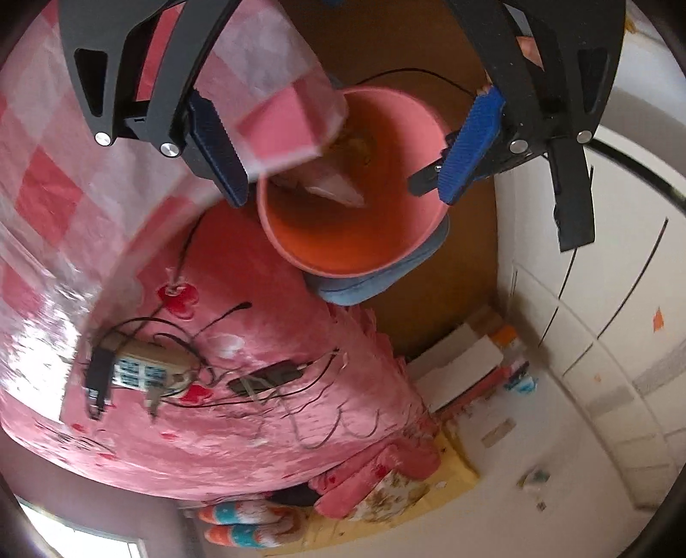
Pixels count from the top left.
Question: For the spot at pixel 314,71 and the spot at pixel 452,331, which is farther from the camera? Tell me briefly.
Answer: I'd go with the spot at pixel 452,331.

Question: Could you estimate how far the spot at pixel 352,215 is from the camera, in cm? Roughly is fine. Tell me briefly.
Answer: Around 37 centimeters.

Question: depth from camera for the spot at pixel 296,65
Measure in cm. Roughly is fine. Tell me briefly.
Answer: It's about 11 centimeters away.

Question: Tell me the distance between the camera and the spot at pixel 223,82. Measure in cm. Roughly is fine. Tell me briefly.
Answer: 10 centimeters.

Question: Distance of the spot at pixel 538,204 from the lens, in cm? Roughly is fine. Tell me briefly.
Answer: About 85 centimeters from the camera.

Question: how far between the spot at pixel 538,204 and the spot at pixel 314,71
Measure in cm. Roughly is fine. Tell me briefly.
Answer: About 111 centimeters apart.

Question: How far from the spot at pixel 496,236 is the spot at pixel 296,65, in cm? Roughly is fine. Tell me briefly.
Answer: Around 145 centimeters, point to point.

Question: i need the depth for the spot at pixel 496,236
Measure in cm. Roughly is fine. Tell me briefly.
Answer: 126 centimeters, roughly.

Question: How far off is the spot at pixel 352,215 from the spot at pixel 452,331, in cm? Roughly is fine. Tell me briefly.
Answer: They're about 148 centimeters apart.

